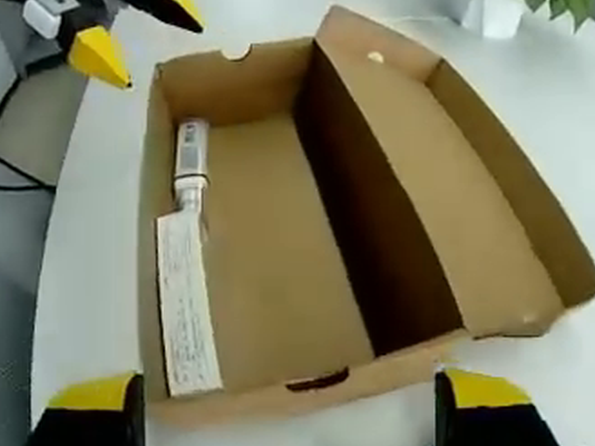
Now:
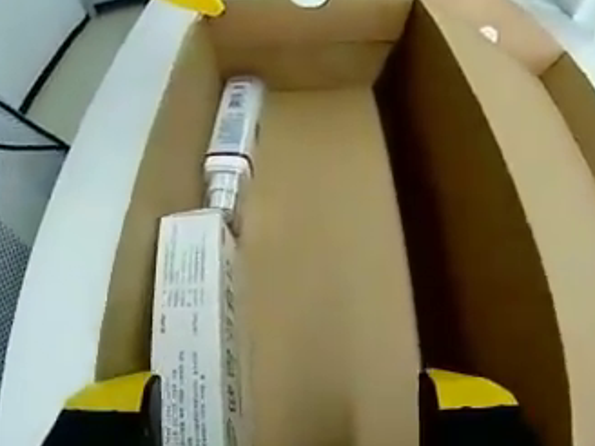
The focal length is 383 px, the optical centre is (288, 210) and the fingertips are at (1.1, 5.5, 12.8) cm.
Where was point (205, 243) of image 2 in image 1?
[192, 230]
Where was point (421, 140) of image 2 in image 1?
[331, 148]
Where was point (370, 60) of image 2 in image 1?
[287, 93]
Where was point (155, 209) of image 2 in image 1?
[151, 215]
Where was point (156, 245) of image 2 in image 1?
[157, 238]
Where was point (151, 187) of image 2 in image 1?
[146, 203]
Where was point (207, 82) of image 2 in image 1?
[165, 125]
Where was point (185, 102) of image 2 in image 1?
[157, 141]
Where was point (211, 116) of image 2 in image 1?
[172, 150]
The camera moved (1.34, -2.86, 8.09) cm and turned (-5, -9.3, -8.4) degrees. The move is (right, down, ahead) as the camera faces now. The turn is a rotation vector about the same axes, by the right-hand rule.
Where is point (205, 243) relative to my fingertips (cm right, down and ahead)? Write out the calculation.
Same point in image 1: (192, 230)
Lens distortion: small
Without the rotation = (192, 230) rotated by (5, 9.3, 8.4) degrees = (256, 187)
Parallax in y = 187 − 243 = -56 px
Pixels from centre = 187 − 210 = -23 px
Depth = (focal length × move down − pixels from centre × move ahead) / parallax = (383 × (-2.86) − (-23) × 8.09) / (-56) = (-1095.38 − (-186.07)) / (-56) = -909.31 / (-56) = 16.2 cm
Right of the camera = (x − centre x) × depth / focal length = (205 − 288) × 16.2 / 383 = -3.5 cm
Down from the camera = (y − centre y) × depth / focal length = (243 − 210) × 16.2 / 383 = 1.4 cm
Offset = (right, down, depth) − fingertips = (-3.5, 1.4, 16.2) − (1.1, 5.5, 12.8) = (-4.6, -4.1, 3.4) cm
Would closing now pinch that exact spot? no
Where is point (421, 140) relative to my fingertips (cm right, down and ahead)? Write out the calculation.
Same point in image 1: (331, 148)
Lens distortion: too large to triangulate
Depth ≈ 23.2 cm
Right of the camera ≈ 8.5 cm
Down from the camera ≈ -4.5 cm
Offset = (right, down, depth) − fingertips = (8.5, -4.5, 23.2) − (1.1, 5.5, 12.8) = (7.4, -10.0, 10.4) cm
Would closing now pinch that exact spot? no
